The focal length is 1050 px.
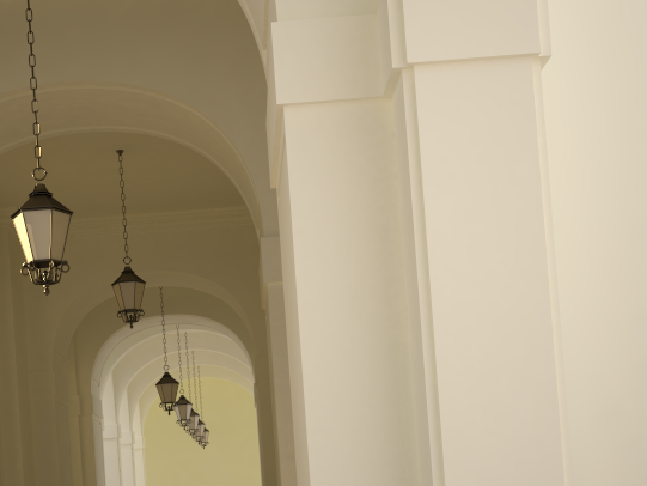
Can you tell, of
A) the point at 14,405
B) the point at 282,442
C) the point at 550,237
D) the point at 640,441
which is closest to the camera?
the point at 550,237

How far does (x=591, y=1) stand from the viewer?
7.38 metres

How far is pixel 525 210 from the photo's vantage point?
203 inches

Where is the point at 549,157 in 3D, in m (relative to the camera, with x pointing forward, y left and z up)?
(7.12, -1.43, 0.51)

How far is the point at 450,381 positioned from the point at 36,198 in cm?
453

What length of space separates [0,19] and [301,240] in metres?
6.12

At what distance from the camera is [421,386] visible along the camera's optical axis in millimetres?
5070

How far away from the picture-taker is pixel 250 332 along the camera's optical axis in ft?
63.1

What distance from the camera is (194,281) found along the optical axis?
19.2 meters

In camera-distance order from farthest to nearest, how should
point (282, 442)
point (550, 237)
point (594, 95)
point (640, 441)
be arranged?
point (282, 442) > point (594, 95) > point (640, 441) > point (550, 237)

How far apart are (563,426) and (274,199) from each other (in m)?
5.58

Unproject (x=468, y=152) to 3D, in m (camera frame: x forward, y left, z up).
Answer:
(5.19, -0.67, 0.40)

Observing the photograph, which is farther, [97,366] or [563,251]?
[97,366]

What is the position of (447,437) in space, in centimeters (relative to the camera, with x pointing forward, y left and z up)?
(487, -58, -90)

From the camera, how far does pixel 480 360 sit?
4.97 meters

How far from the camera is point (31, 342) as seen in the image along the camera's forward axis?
18.1m

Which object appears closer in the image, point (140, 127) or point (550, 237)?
point (550, 237)

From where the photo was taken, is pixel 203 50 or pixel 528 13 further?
pixel 203 50

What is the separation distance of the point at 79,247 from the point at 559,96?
12742mm

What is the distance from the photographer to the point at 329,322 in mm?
5364

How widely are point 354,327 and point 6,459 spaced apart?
12841mm

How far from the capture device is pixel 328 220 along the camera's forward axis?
5.48 meters

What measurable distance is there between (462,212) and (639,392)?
7.94 ft
